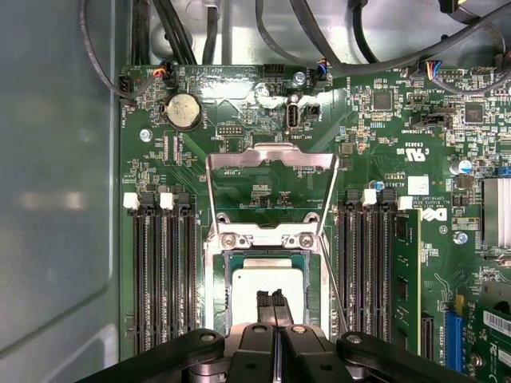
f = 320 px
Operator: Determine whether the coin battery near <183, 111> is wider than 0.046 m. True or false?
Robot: false
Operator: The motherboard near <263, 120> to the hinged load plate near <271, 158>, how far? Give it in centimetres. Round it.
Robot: 6 cm
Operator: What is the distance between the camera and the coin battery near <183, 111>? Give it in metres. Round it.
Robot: 0.19 m
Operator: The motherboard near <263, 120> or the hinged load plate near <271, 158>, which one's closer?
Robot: the hinged load plate
